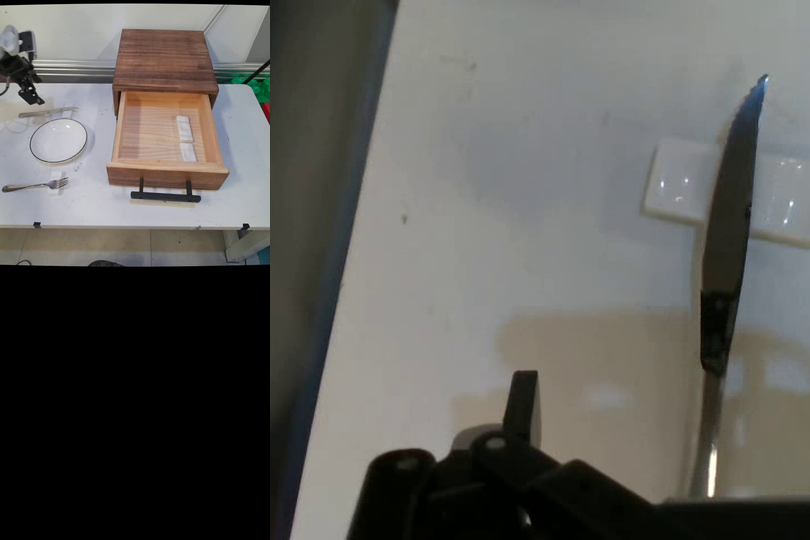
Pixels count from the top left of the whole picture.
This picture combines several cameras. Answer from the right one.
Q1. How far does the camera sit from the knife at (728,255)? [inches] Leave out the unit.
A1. 11.0

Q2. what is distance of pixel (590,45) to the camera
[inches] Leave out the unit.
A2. 12.2

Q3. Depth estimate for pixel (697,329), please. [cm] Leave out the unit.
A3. 29.3

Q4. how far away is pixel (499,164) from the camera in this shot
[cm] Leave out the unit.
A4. 32.2

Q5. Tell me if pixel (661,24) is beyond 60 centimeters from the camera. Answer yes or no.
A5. no

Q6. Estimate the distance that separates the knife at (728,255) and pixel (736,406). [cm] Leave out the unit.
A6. 6.5

